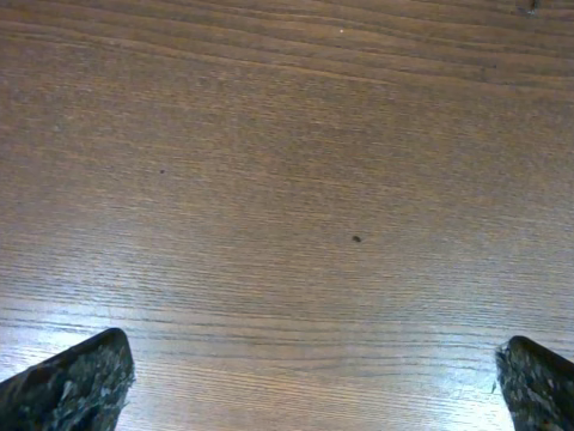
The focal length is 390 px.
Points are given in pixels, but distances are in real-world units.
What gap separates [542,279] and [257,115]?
18.0 centimetres

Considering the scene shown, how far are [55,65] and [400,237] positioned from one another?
20.0 centimetres

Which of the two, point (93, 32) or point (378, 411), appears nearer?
point (93, 32)

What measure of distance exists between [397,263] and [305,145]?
0.082 metres

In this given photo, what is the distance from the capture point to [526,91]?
182mm

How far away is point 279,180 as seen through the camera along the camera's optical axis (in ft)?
0.683

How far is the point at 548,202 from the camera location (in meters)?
0.194

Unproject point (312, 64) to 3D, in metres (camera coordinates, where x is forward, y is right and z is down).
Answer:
(0.193, 0.013, -0.075)

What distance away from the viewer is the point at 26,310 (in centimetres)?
24.6

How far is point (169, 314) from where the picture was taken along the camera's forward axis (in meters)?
0.235

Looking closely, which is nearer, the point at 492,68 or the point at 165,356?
the point at 492,68

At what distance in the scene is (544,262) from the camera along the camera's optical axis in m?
0.201

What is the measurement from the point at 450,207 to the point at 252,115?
115 mm

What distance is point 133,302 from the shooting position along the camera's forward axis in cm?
23.6

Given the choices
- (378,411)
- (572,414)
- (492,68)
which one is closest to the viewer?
(572,414)

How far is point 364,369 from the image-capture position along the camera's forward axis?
230 millimetres

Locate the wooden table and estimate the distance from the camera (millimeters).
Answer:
(324, 143), 201 millimeters

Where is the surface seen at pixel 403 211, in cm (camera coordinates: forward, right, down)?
(20.4, 6.3, -0.2)
